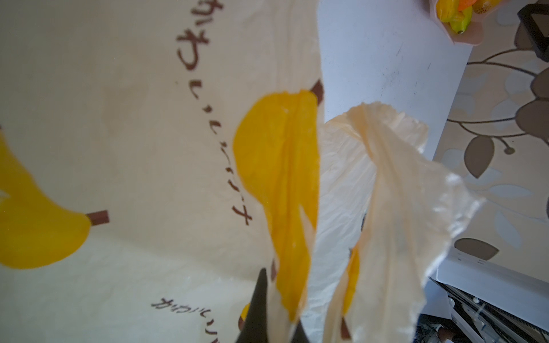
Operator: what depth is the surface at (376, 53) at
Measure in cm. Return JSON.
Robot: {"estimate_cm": 31.5}
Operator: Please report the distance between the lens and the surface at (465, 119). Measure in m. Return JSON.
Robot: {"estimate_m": 0.534}
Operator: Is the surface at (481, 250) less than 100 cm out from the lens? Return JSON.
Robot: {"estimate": true}
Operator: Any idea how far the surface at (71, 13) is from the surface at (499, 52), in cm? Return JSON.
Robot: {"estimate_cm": 78.3}
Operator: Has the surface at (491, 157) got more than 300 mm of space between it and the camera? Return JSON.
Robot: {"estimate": true}
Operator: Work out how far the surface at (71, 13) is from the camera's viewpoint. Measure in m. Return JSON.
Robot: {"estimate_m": 0.146}
